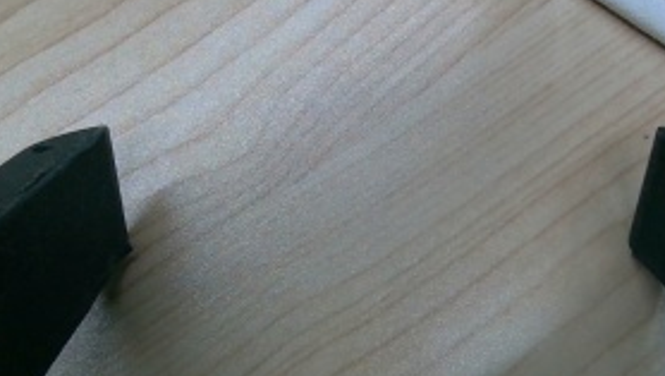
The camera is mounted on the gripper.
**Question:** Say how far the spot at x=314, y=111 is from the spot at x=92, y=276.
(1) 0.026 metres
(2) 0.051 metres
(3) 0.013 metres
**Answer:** 2

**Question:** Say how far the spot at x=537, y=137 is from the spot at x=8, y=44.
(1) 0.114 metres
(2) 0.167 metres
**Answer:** 1

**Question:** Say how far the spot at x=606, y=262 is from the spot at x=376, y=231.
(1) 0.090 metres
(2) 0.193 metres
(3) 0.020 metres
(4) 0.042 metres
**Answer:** 4

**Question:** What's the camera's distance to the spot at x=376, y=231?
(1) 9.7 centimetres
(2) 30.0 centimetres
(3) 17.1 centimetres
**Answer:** 1

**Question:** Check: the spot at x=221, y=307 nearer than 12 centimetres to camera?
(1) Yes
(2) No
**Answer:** 1

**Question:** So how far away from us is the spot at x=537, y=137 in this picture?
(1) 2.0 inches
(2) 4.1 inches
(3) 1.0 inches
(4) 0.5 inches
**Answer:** 2

